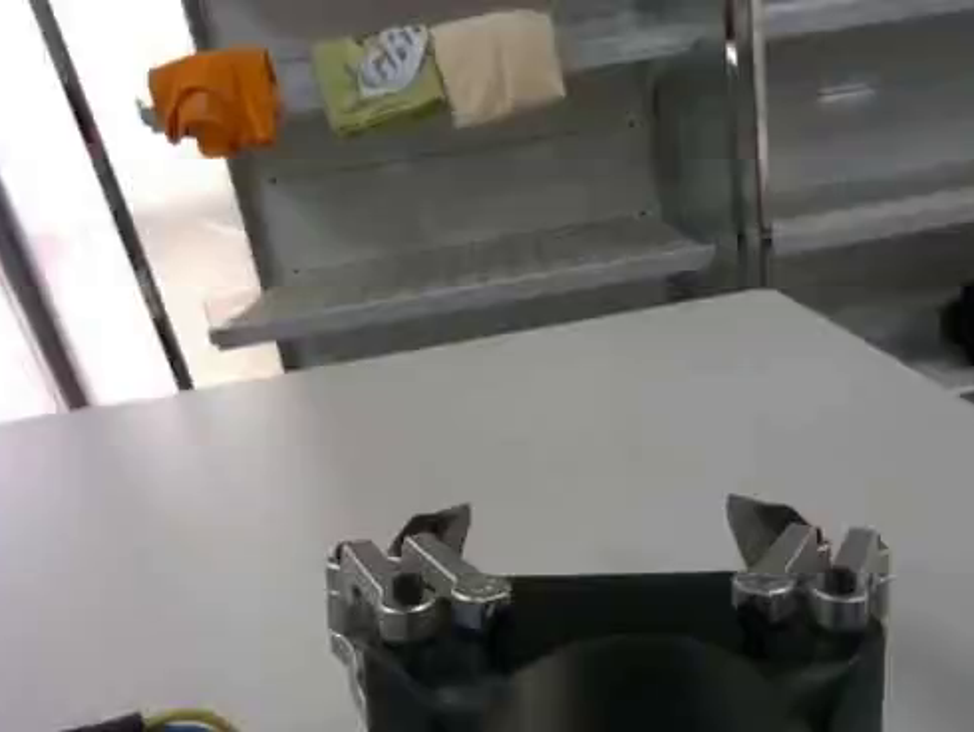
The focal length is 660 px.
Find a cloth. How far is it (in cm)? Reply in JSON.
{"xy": [213, 90], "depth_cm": 100.9}
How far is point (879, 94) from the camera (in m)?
1.490
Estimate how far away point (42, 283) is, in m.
1.682
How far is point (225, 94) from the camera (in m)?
1.014
